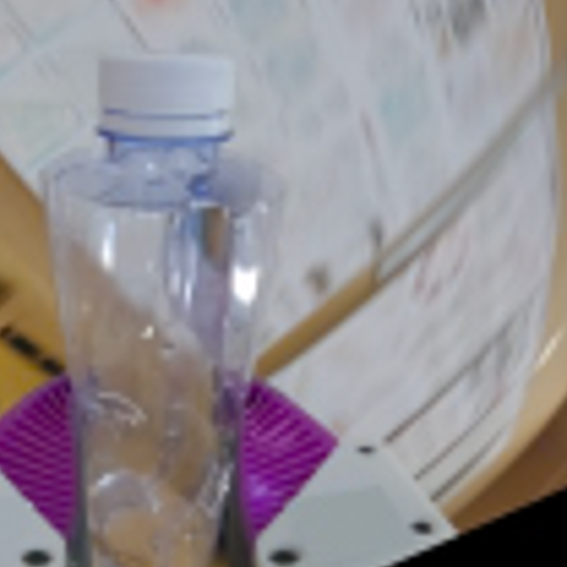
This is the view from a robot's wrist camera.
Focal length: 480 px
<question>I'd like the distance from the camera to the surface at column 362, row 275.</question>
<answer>40.1 inches</answer>
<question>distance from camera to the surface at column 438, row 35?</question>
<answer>31.1 inches</answer>
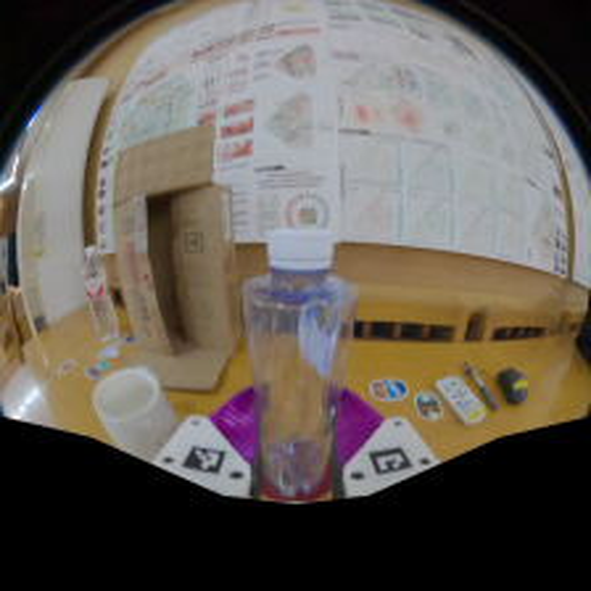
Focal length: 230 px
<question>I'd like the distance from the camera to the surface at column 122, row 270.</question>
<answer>13.3 inches</answer>
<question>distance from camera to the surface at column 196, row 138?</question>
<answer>10.7 inches</answer>
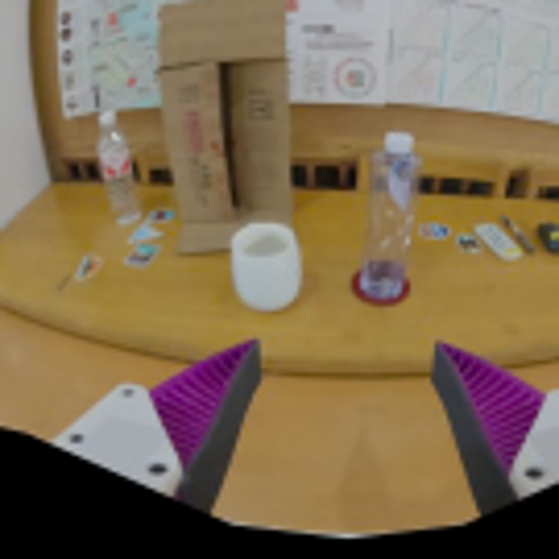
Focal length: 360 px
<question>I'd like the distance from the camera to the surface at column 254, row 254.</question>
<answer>20.0 inches</answer>
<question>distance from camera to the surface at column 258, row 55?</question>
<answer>19.5 inches</answer>
